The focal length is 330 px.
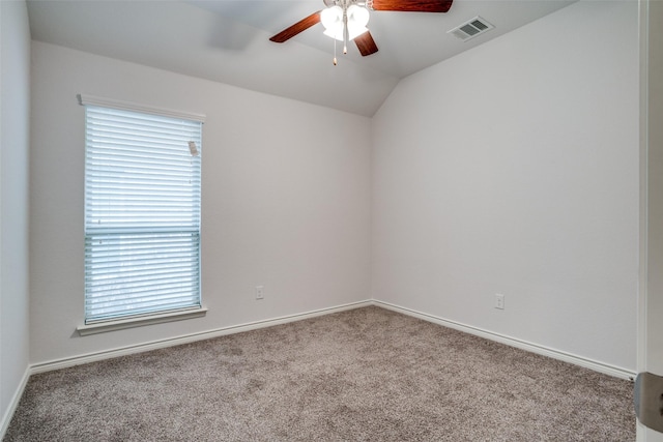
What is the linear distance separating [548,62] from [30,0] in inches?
145

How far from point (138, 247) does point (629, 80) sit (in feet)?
12.5

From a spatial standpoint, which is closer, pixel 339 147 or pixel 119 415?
pixel 119 415

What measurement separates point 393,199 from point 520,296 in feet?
5.54

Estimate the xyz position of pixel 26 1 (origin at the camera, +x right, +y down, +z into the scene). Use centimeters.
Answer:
(-195, -140, 208)

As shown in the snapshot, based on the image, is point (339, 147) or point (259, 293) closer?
point (259, 293)

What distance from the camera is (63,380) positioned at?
2.21 meters

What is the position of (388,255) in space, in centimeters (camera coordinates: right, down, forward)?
(70, 41, 396)

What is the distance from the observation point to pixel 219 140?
3068mm

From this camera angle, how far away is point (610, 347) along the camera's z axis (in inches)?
89.9

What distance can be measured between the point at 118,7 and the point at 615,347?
4.18 meters

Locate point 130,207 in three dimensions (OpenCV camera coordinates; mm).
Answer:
(-1651, -110, 2672)

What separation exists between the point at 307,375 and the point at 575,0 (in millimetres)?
3330

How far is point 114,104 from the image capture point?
2.56 metres

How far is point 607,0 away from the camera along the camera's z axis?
7.38ft

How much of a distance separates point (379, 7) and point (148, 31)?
1.74 m

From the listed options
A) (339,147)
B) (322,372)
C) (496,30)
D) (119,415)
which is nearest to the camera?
(119,415)

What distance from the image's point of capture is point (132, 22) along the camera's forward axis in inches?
93.2

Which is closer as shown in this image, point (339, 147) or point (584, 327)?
point (584, 327)

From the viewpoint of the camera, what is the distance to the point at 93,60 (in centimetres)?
249

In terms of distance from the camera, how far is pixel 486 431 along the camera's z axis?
5.57 feet

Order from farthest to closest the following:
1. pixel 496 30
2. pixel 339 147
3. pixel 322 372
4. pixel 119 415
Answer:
pixel 339 147
pixel 496 30
pixel 322 372
pixel 119 415

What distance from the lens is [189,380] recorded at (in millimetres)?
2232
